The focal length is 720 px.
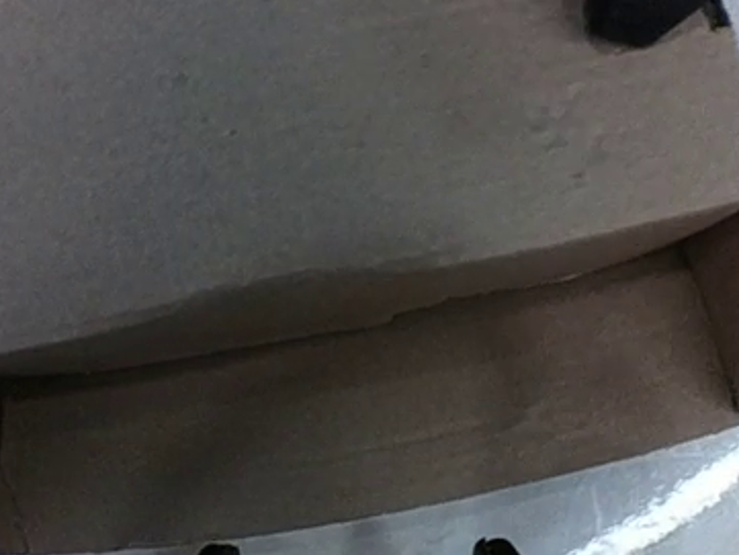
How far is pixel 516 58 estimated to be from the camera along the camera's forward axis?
4.64 inches

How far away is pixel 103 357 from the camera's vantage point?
14.0 cm

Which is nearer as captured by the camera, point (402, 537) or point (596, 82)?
point (596, 82)

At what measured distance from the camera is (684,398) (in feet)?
0.517

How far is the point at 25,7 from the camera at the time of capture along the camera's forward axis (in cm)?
12.2

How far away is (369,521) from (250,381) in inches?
1.68

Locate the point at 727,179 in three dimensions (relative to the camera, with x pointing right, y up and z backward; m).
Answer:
(0.062, 0.016, -0.114)

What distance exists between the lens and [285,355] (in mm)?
162

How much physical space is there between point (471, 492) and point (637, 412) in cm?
4.2

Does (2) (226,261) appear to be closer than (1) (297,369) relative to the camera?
Yes

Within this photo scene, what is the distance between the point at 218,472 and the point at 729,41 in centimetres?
14.0

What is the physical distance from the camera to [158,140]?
4.64 inches

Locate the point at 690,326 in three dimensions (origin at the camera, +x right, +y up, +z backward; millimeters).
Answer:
(76, -13, -159)

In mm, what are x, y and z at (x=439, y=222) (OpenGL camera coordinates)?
(11, 9, -115)

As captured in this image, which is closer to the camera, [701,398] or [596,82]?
[596,82]

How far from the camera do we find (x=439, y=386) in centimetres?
16.0

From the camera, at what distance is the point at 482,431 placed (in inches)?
6.25

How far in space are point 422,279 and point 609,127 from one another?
4.1 cm

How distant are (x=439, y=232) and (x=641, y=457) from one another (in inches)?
3.42

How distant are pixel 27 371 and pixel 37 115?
0.184 feet

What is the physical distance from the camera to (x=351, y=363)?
0.161 m
